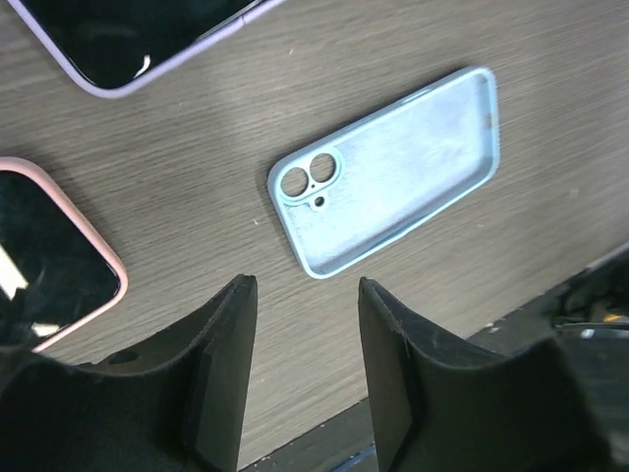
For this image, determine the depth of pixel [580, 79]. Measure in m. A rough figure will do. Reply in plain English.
In this image, the depth of pixel [580, 79] is roughly 0.28 m.
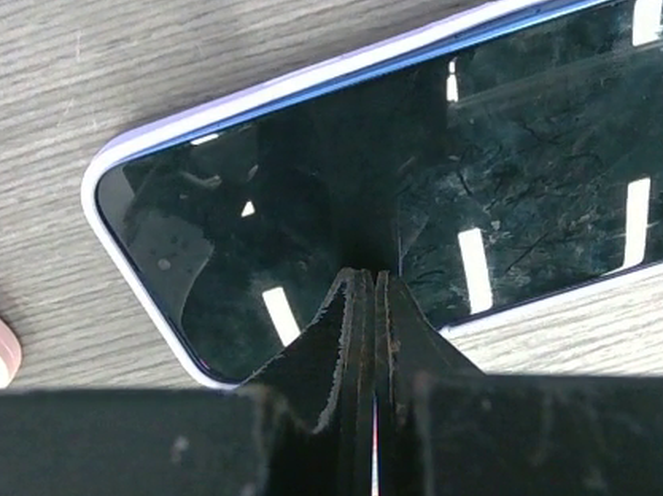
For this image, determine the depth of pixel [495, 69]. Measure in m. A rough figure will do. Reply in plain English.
In this image, the depth of pixel [495, 69] is roughly 0.13 m.
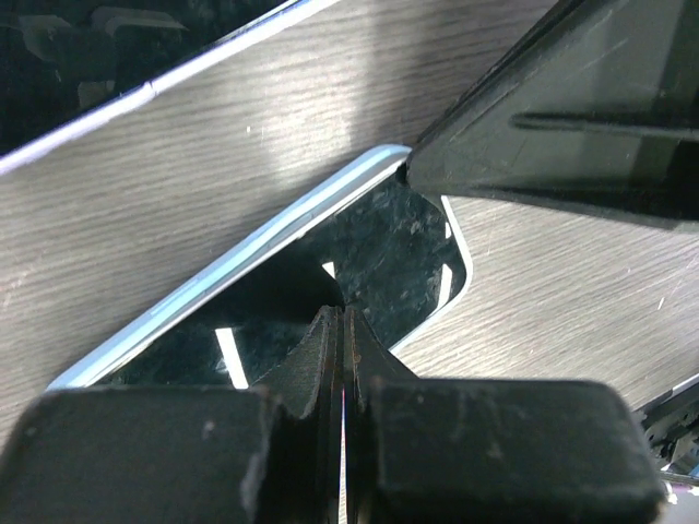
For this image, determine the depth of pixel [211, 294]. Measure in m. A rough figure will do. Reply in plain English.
In this image, the depth of pixel [211, 294] is roughly 0.14 m.
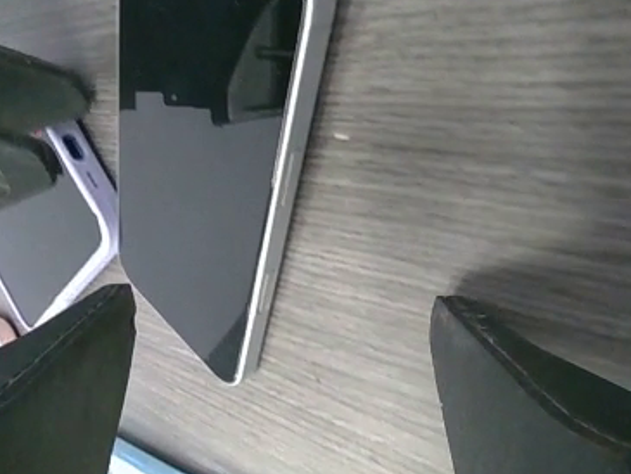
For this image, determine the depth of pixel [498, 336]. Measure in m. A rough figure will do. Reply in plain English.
In this image, the depth of pixel [498, 336] is roughly 0.11 m.
